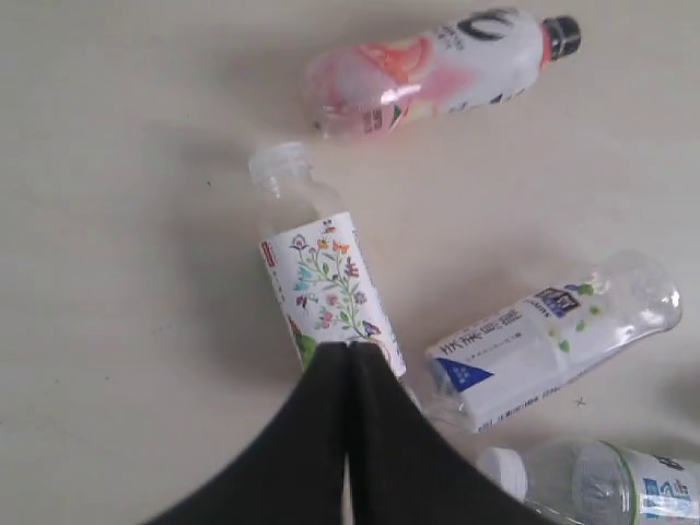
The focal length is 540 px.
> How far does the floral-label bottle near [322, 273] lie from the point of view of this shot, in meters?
0.332
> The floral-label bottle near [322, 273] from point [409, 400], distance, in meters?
0.244
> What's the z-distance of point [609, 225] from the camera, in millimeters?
439
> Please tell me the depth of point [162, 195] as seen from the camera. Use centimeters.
38.4
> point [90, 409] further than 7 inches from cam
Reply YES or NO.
YES
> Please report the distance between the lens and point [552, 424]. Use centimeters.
41.3
